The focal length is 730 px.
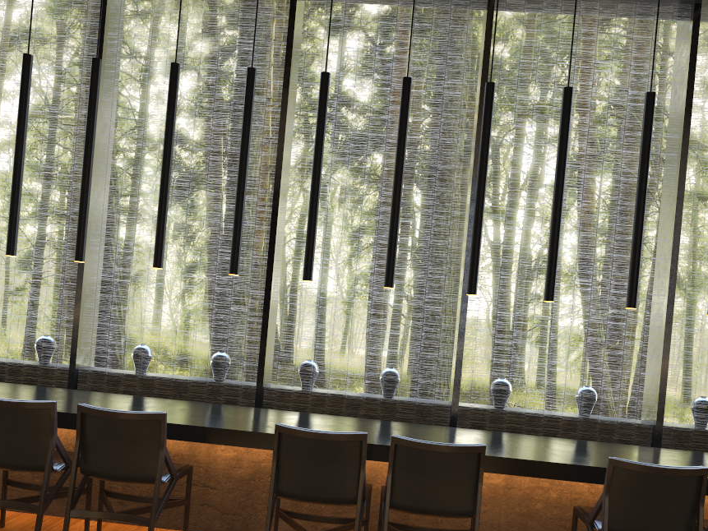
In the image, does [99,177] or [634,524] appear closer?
[634,524]

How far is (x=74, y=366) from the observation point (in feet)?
18.5

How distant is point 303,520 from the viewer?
4.25m

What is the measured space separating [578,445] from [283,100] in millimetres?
3314

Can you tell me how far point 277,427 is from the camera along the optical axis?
3.53 metres

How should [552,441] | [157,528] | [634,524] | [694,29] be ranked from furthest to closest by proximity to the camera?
1. [694,29]
2. [552,441]
3. [157,528]
4. [634,524]

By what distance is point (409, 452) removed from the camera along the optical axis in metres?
3.48

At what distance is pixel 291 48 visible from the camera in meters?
5.74

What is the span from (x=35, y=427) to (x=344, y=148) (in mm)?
15796

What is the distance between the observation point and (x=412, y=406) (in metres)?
5.50

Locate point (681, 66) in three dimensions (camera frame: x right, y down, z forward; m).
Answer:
(2.43, -1.47, 5.58)

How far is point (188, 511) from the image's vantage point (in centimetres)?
398

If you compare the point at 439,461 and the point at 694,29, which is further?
the point at 694,29

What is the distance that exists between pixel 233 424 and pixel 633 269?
2493mm

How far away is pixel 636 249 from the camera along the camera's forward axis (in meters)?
4.26

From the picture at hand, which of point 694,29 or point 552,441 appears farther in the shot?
point 694,29

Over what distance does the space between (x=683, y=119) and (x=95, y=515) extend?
15.7 ft

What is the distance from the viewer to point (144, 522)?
3.53 m

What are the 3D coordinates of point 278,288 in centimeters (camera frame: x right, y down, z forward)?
(-61, 19, 589)

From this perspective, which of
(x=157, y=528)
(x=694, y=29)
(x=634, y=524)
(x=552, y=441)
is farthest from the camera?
(x=694, y=29)

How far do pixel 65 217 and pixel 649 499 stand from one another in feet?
60.5

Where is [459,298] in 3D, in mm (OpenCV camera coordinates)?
(801, 256, 5546)

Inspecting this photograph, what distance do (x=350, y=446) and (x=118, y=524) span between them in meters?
1.77
